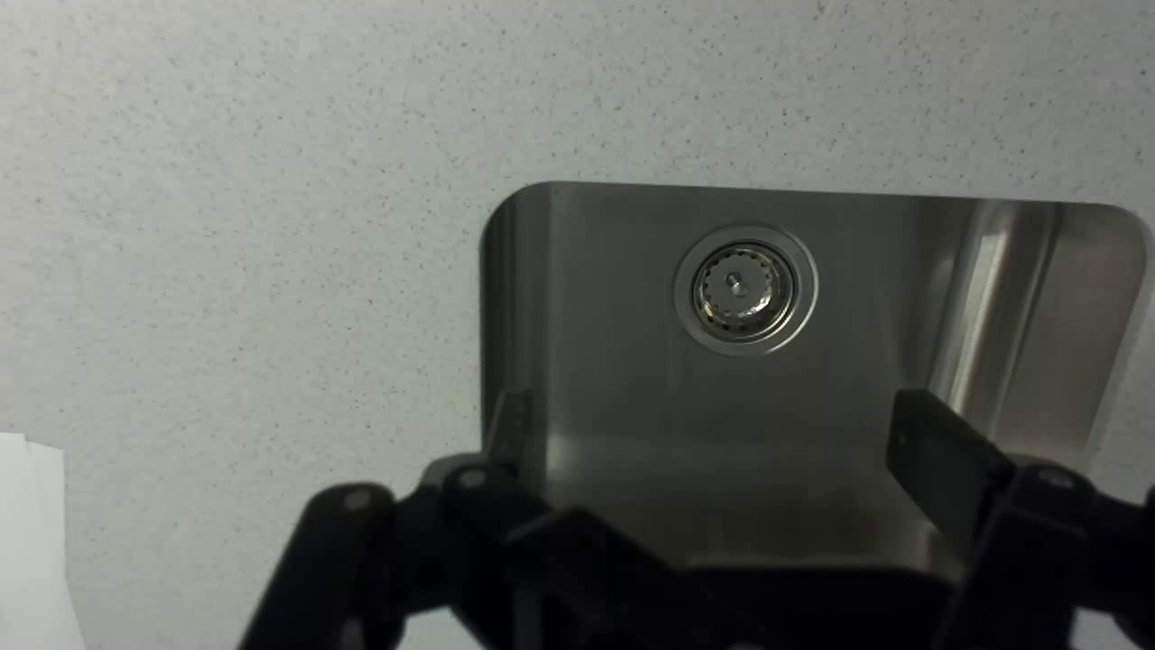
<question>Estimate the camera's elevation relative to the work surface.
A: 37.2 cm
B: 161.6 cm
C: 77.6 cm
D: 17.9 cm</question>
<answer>A</answer>
